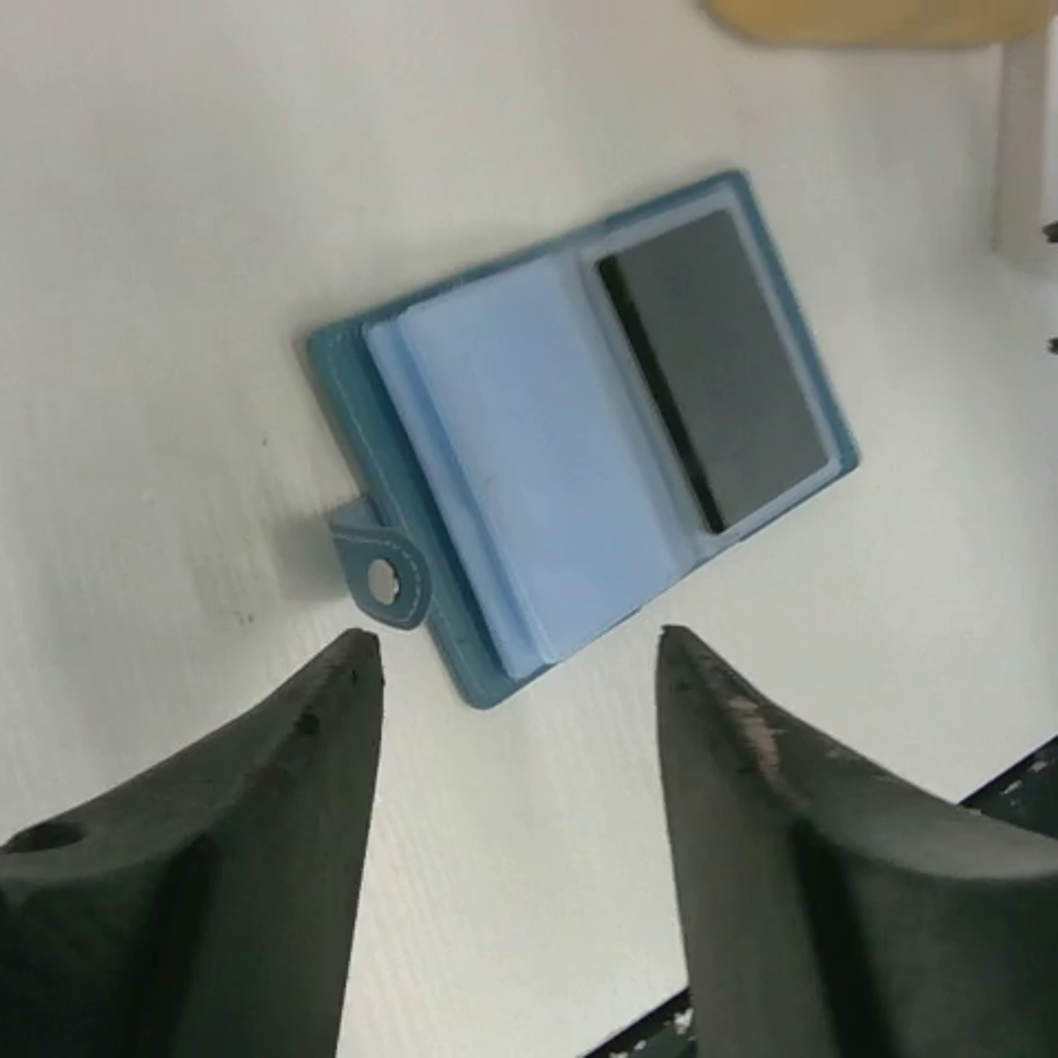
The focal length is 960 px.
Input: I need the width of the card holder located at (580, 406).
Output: About 9.9 cm.
